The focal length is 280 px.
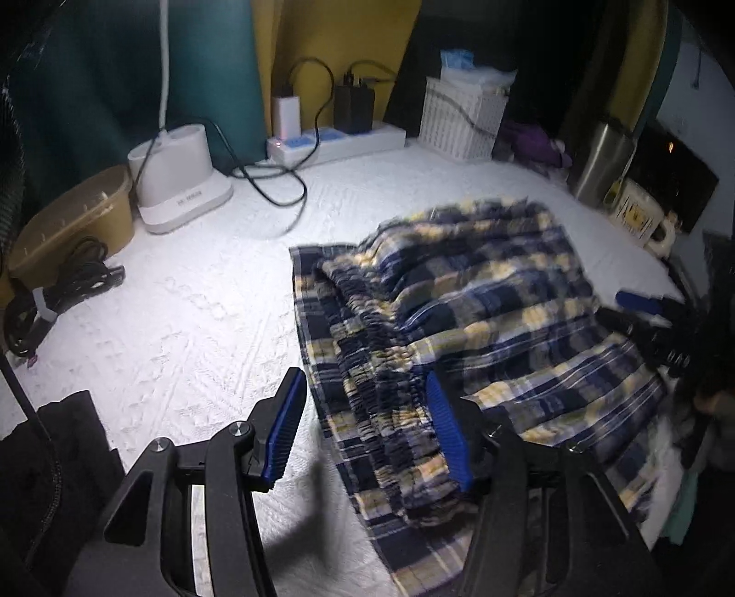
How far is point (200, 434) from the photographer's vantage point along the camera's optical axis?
11.9 cm

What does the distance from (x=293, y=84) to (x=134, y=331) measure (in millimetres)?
319

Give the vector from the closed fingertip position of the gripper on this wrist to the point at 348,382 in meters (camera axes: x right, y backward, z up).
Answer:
(-0.008, -0.003, -0.003)

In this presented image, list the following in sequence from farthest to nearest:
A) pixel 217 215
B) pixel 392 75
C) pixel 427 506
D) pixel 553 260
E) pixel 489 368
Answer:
pixel 392 75, pixel 217 215, pixel 553 260, pixel 489 368, pixel 427 506

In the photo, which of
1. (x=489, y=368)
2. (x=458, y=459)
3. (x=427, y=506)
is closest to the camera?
(x=458, y=459)

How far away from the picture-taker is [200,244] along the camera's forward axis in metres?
0.204

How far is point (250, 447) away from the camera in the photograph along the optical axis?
0.233ft

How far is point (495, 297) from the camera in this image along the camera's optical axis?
0.150 metres

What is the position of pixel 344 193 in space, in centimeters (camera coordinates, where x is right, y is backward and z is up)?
(-2.1, -26.6, 11.2)

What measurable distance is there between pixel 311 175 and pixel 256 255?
0.447 ft

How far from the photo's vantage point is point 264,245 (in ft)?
0.690

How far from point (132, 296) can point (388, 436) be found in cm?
20.6

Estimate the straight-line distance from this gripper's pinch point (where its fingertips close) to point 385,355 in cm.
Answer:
1.5

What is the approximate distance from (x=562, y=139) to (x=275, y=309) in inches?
32.65

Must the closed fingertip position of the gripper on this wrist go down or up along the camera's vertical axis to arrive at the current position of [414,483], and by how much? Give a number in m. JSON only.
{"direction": "down", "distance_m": 0.039}

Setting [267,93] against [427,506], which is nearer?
[427,506]

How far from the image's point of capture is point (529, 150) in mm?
372

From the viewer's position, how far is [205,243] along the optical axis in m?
0.206

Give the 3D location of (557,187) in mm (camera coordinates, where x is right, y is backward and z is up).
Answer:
(320, -359, 196)

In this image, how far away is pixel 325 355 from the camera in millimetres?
144

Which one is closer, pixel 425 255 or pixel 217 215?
pixel 425 255

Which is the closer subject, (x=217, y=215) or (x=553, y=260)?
(x=553, y=260)

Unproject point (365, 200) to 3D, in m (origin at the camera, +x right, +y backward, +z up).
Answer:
(0.000, -0.261, 0.102)

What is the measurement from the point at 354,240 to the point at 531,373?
16.1cm

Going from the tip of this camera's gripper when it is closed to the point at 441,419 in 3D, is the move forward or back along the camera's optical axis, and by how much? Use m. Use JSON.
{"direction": "back", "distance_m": 0.038}

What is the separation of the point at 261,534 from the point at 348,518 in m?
0.043

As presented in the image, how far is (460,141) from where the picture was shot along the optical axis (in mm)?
325
